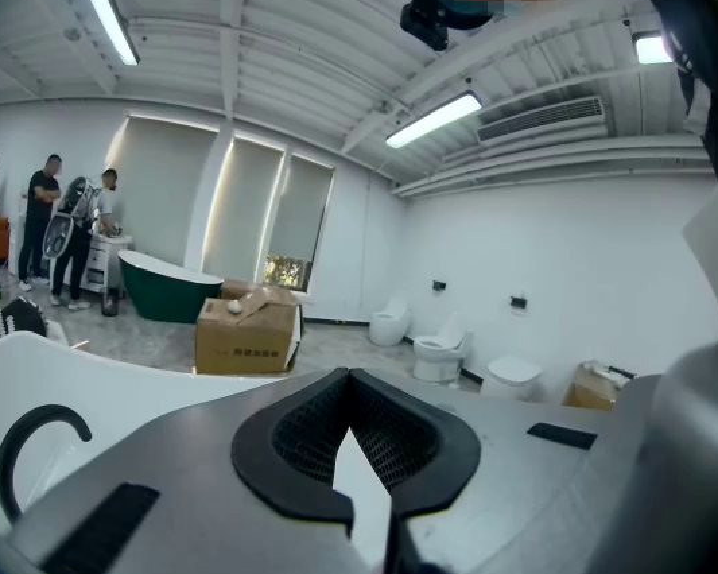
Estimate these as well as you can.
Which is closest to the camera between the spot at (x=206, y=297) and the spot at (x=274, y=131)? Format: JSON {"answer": "spot at (x=206, y=297)"}
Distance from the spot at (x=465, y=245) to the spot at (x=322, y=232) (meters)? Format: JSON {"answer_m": 2.04}
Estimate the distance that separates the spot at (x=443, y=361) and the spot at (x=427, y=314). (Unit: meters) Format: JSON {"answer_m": 0.98}
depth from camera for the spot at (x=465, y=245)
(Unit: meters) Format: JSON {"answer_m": 2.55}
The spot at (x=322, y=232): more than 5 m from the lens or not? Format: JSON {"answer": false}
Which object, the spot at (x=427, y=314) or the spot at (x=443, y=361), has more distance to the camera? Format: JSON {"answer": "spot at (x=427, y=314)"}
